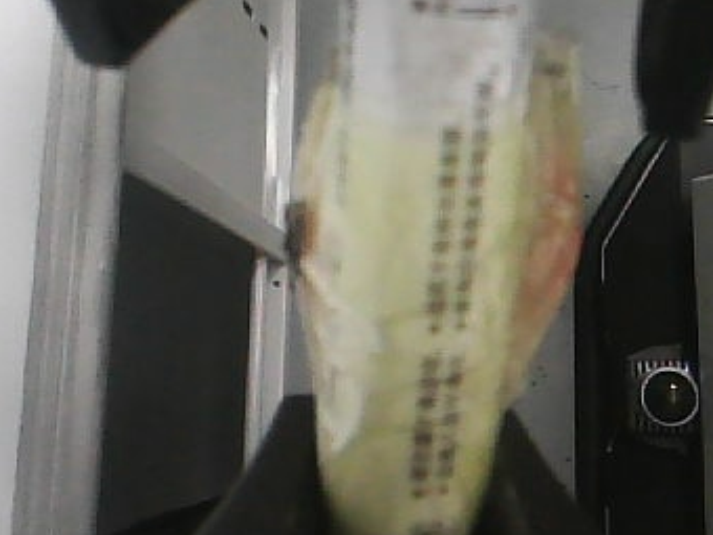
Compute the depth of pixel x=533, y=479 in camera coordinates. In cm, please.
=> I'd say 9.5 centimeters.
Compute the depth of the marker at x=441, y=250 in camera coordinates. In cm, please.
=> I'd say 8.4 centimeters.
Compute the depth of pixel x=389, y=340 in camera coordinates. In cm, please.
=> I'd say 8.8 centimeters.
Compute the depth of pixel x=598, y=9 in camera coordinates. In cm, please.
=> I'd say 113.4 centimeters.
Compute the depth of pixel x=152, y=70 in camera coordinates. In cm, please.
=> I'd say 44.5 centimeters.
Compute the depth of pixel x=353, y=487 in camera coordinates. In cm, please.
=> I'd say 9.6 centimeters.
